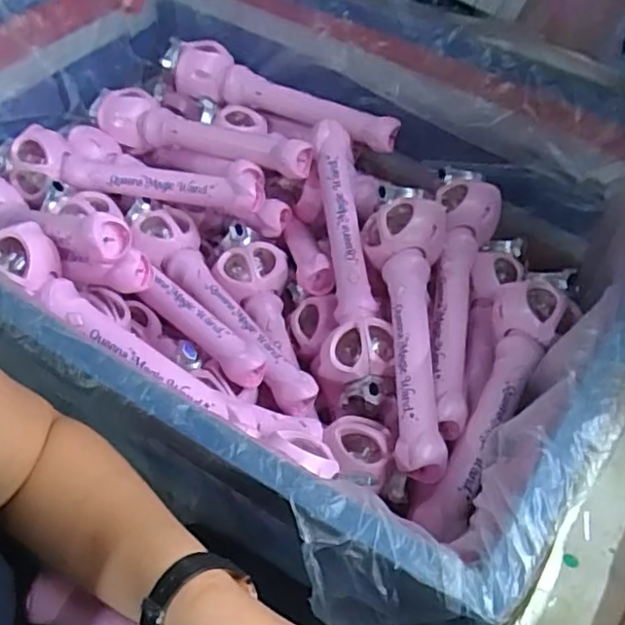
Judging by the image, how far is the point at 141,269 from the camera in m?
0.663

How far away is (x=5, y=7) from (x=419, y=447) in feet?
2.264

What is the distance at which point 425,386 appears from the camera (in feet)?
2.060

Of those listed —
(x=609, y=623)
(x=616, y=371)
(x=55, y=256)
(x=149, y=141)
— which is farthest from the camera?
(x=149, y=141)

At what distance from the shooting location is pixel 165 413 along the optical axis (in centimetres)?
42.7

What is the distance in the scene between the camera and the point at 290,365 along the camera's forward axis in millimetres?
708

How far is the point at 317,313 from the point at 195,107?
0.372 metres

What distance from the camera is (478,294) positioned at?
802mm

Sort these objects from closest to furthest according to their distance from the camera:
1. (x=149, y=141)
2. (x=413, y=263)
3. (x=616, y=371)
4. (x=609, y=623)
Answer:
1. (x=609, y=623)
2. (x=616, y=371)
3. (x=413, y=263)
4. (x=149, y=141)

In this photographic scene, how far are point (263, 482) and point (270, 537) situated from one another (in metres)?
0.089

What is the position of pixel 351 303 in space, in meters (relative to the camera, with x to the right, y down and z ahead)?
(0.042, -0.006, 0.730)

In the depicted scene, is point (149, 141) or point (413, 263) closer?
point (413, 263)

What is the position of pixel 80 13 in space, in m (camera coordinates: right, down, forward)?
(-0.304, -0.381, 0.848)

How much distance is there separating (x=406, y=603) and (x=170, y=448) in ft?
0.650

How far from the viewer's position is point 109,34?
89.0 centimetres

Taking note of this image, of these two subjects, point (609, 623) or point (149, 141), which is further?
point (149, 141)

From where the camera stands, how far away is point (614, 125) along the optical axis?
29.52 inches

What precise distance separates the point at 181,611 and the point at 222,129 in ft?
2.306

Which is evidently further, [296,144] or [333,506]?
[296,144]

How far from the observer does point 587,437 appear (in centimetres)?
44.1

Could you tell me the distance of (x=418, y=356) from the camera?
0.646 meters

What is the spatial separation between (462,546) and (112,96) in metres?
0.724

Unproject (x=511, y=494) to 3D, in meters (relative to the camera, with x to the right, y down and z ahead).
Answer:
(0.133, 0.124, 0.425)
